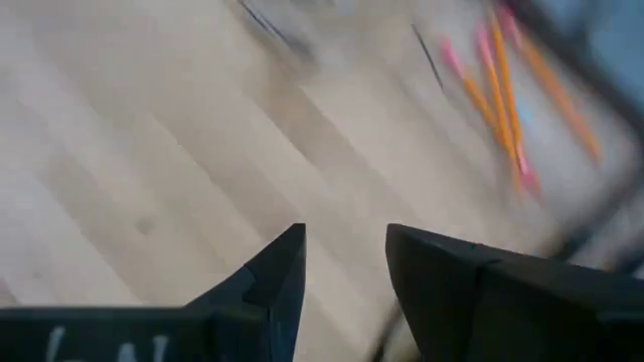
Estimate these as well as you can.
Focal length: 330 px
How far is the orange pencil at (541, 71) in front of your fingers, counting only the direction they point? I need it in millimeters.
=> 289 millimeters
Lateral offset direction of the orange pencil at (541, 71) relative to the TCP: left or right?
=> Right
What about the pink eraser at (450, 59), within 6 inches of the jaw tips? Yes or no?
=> No
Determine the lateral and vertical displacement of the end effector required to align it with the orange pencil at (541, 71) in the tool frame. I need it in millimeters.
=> 240 millimeters to the right, 41 millimeters up
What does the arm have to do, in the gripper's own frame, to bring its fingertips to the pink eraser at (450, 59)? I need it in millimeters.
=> 139 millimeters to the right, 53 millimeters up, 303 millimeters forward
